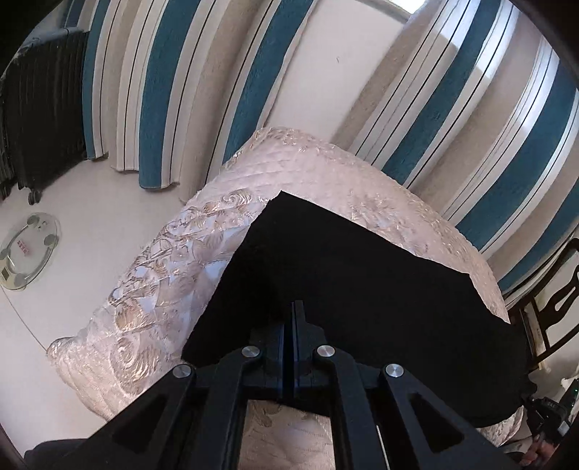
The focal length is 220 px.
quick check: the pale quilted bedspread @ 173,267 or the black cloth pants @ 362,288 closer to cam?
pale quilted bedspread
Can you see whether point 115,129 or point 318,269 is farther from the camera?
point 115,129
how far past point 232,319 is point 387,95, depth-wise
(Unit: centimetres)
28.0
Depth check: is point 202,309 in front of point 303,110 from the camera's point of view? Yes or no?
Yes
What's the depth to point 239,217? (Unit: centimetres)
18.8
How far would I have to move to get from point 303,110 to the pale quilted bedspread @ 173,267 in a straight line? (Unit: centimetres)
56.9
